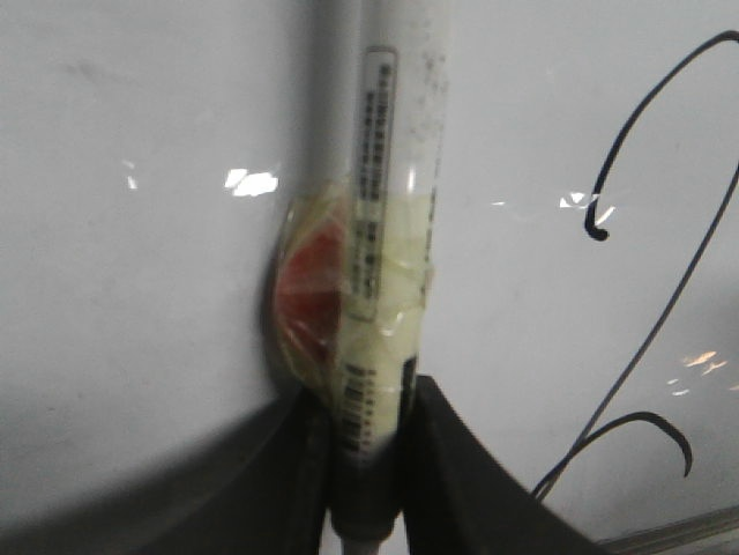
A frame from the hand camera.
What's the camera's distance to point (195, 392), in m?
0.102 metres
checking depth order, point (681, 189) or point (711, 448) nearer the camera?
point (681, 189)
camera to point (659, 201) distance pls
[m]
0.137 metres
